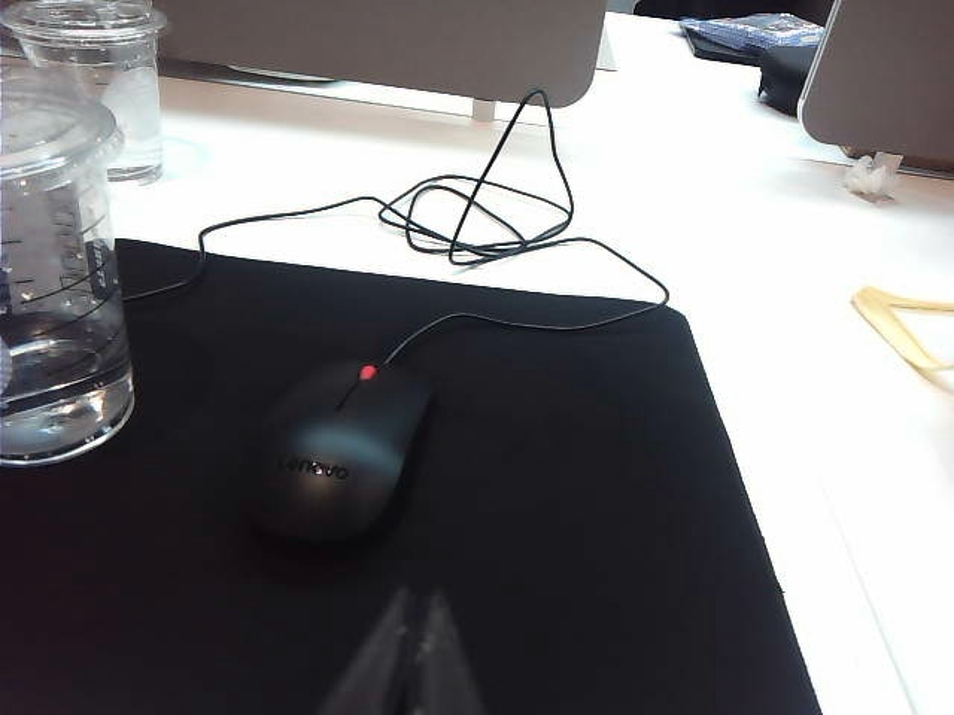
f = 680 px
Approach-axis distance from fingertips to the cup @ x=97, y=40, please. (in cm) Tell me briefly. For the fingertips to be even with the cup @ x=97, y=40, the arm must advance 38.3 centimetres.
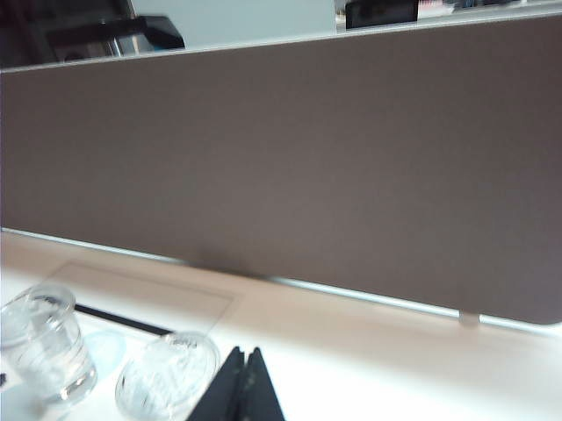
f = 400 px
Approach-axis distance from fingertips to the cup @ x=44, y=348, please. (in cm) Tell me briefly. For the fingertips to be even with the cup @ x=44, y=348, the arm must advance 22.6 centimetres.
